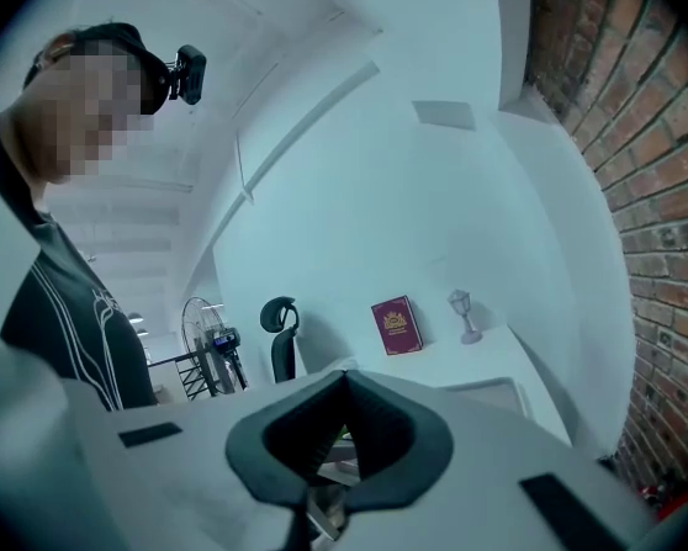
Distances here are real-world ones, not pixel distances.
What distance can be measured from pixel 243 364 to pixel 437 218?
2009 millimetres

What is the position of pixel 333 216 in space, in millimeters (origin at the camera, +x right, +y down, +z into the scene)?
(-52, -290, 888)

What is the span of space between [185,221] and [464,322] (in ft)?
11.68

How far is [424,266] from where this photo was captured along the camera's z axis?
0.67 meters

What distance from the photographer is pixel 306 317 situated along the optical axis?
1.05 m

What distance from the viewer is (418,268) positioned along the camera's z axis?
0.69m

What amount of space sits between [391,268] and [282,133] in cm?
108.1

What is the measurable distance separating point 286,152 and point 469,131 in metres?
1.03

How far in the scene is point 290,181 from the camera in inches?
40.97

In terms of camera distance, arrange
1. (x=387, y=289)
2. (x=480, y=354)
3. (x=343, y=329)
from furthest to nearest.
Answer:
1. (x=343, y=329)
2. (x=387, y=289)
3. (x=480, y=354)

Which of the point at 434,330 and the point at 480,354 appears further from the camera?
the point at 434,330

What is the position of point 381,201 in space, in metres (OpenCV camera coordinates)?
(0.158, -0.313, 0.745)

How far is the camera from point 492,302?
0.54 m

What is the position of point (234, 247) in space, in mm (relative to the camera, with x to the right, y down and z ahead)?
(-953, -244, 1494)

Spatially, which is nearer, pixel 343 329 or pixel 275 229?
pixel 343 329

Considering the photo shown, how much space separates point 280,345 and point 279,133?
1.25 m

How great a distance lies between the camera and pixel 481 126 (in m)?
0.47

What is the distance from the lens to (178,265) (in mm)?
2880

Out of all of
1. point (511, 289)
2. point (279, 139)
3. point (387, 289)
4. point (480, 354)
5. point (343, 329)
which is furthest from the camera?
point (279, 139)

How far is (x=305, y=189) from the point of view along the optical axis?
3.213ft

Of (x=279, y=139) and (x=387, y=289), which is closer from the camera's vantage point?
(x=387, y=289)

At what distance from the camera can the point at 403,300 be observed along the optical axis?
67.3 cm

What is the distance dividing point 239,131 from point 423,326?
2073 mm
